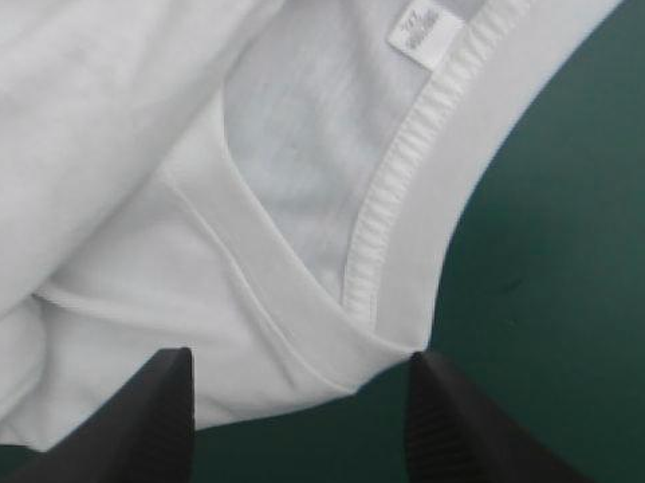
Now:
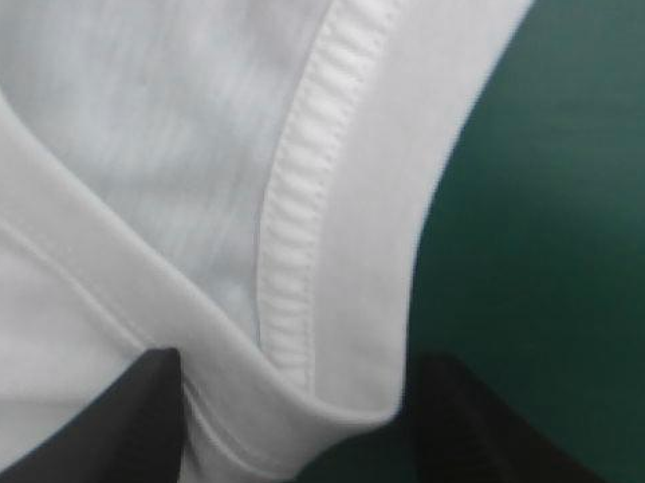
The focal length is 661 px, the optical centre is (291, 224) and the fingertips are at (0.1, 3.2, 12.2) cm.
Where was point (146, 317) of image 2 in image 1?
[270, 285]
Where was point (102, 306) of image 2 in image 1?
[244, 276]
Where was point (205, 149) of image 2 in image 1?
[326, 187]
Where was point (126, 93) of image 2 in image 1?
[284, 152]
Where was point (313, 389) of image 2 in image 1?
[373, 337]
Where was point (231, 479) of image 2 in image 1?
[316, 391]
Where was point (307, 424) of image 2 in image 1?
[368, 358]
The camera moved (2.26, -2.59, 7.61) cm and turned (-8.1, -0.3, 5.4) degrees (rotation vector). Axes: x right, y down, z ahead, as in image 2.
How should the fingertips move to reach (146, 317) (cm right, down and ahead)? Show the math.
Same point in image 1: (270, 285)
Lens distortion: small
Corrected for the turn = (270, 285) rotated by (8.1, 0.3, -5.4) degrees = (275, 193)
Shift in x = 275 - 146 = 129 px
Pixels from centre = 275 - 291 = -16 px
Depth = (focal length * move right - pixels from centre * move ahead) / shift = (661 * 2.26 - (-16) * 7.61) / 129 = (1493.86 - (-121.76)) / 129 = 1615.62 / 129 = 12.5 cm
Right of the camera = (x - centre x) * depth / focal length = (146 - 291) * 12.5 / 661 = -2.7 cm
Down from the camera = (y - centre y) * depth / focal length = (317 - 224) * 12.5 / 661 = 1.8 cm
From the fingertips = (right, down, depth) - fingertips = (-2.7, 1.8, 12.5) - (0.1, 3.2, 12.2) = (-2.8, -1.4, 0.3) cm
If I closed now, would that point be between the fingertips? maybe
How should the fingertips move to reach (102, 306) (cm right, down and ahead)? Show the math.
Same point in image 1: (244, 276)
Lens distortion: small
Corrected for the turn = (244, 276) rotated by (8.1, 0.3, -5.4) degrees = (248, 187)
Shift in x = 248 - 102 = 146 px
Pixels from centre = 248 - 291 = -43 px
Depth = (focal length * move right - pixels from centre * move ahead) / shift = (661 * 2.26 - (-43) * 7.61) / 146 = (1493.86 - (-327.23)) / 146 = 1821.09 / 146 = 12.5 cm
Right of the camera = (x - centre x) * depth / focal length = (102 - 291) * 12.5 / 661 = -3.6 cm
Down from the camera = (y - centre y) * depth / focal length = (306 - 224) * 12.5 / 661 = 1.6 cm
From the fingertips = (right, down, depth) - fingertips = (-3.6, 1.6, 12.5) - (0.1, 3.2, 12.2) = (-3.7, -1.6, 0.3) cm
If I closed now, would that point be between the fingertips? maybe
